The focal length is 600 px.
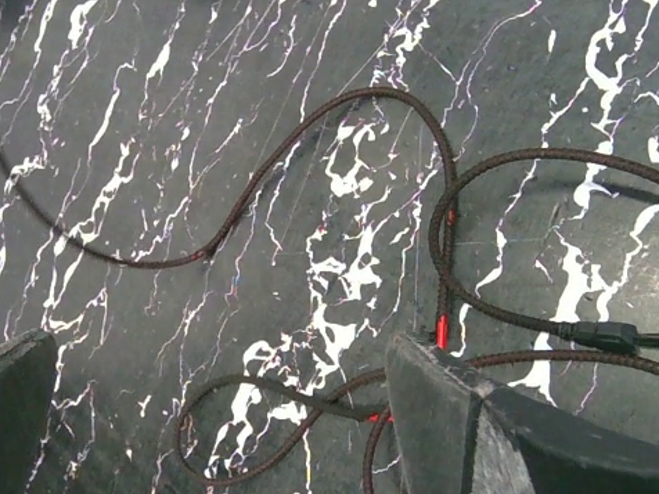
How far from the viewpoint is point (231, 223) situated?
1.213 feet

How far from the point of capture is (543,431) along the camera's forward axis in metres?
0.085

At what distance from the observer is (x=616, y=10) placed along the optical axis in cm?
28.0

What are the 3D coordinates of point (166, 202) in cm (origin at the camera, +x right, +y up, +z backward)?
(-11.2, 3.0, -40.3)

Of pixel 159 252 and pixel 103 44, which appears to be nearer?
pixel 159 252

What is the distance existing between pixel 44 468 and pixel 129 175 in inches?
9.11

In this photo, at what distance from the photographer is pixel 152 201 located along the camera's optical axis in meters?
0.411

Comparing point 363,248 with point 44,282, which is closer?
point 363,248

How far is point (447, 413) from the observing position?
10.5 cm

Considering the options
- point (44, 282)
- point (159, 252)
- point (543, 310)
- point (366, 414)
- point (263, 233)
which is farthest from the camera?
point (44, 282)

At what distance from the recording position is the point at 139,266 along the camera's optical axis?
40.6 cm

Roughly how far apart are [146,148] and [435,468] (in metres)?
0.364

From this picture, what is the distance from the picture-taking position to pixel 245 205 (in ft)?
1.205

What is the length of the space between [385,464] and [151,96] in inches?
11.78

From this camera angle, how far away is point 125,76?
17.71 inches

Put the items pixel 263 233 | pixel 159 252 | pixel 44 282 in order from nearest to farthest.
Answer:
pixel 263 233
pixel 159 252
pixel 44 282

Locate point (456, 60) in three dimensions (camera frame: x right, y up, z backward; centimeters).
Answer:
(6.2, 9.3, -31.4)

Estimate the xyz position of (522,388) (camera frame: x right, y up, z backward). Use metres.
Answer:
(0.083, -0.062, -0.271)

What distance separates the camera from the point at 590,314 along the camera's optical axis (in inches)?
10.35

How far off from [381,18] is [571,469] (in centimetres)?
31.1

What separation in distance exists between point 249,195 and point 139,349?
13.1cm

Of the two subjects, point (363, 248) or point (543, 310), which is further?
point (363, 248)

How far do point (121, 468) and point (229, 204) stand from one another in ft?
0.631
